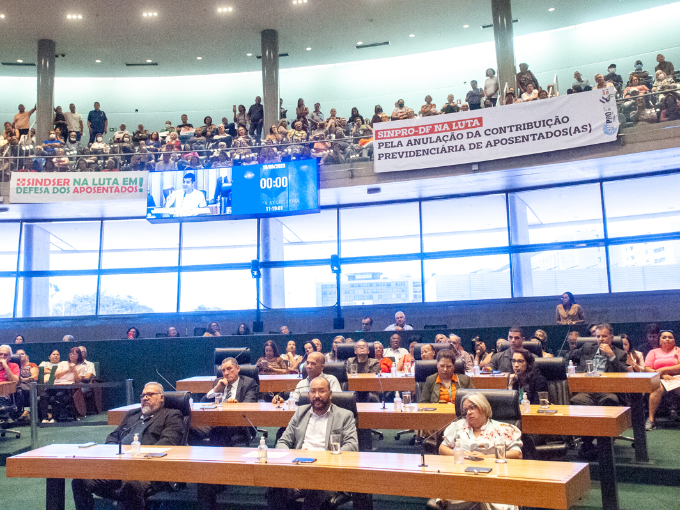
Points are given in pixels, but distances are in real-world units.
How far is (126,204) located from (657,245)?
1202 cm

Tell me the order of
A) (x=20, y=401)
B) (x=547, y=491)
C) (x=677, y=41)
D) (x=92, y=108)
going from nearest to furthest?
(x=547, y=491) → (x=20, y=401) → (x=677, y=41) → (x=92, y=108)

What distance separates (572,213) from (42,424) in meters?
11.5

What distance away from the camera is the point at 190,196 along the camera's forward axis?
530 inches

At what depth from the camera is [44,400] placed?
10.7 metres

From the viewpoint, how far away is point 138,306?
53.1 feet

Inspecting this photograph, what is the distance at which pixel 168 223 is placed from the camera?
15.7 metres

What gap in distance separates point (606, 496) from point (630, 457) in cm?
186

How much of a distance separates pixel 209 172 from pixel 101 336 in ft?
18.4

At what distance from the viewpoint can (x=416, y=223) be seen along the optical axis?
15184 mm

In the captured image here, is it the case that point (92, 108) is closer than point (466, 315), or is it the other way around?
point (466, 315)

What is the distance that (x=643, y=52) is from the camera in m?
17.1

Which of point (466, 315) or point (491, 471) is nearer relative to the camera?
point (491, 471)

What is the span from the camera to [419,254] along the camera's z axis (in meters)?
15.0

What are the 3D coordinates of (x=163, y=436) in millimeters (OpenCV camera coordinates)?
(-1507, 1552, 5269)

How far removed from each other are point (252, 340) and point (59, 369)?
3580mm

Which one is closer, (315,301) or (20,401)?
(20,401)

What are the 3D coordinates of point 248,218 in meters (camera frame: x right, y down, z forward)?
(-2.01, -0.80, 13.56)

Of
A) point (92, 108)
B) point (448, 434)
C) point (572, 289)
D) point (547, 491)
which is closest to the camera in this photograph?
point (547, 491)

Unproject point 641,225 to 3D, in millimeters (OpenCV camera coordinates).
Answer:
(6542, -630, 13122)

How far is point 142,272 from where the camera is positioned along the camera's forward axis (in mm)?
16248

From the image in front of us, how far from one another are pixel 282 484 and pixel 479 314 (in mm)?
10986

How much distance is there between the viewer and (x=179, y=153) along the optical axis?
13927 mm
